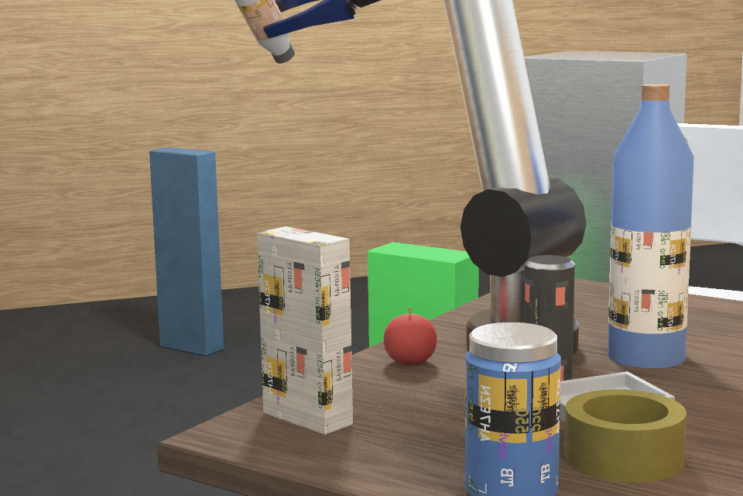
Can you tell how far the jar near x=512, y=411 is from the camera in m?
0.98

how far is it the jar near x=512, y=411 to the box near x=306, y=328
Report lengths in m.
0.26

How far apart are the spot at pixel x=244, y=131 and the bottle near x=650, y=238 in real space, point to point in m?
3.51

